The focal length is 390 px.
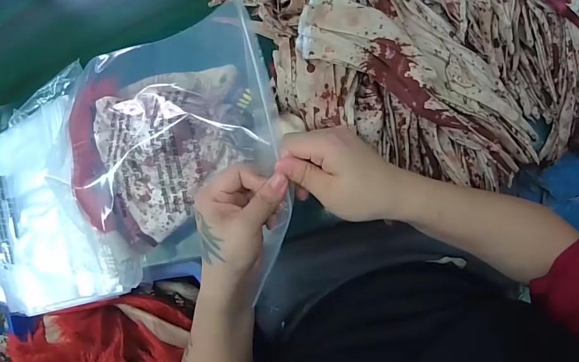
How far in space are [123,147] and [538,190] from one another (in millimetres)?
1195

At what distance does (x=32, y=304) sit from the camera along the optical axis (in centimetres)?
53.1

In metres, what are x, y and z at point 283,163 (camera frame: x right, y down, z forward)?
(-0.006, -0.015, 0.343)

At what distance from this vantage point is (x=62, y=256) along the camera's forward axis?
20.43 inches

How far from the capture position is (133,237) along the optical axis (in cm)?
46.3

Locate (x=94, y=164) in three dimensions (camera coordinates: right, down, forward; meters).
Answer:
(-0.240, -0.015, 0.444)

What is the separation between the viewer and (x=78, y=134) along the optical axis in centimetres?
46.1

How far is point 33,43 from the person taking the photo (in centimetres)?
60.5

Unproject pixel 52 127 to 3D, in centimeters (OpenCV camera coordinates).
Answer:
(-36.7, -7.3, 52.7)

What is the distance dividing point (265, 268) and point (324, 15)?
28.3 centimetres

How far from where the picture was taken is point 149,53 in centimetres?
44.8

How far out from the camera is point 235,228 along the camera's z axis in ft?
1.073

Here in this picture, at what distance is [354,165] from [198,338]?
23.8 cm

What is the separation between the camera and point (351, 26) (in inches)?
16.30

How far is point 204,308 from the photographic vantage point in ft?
1.206
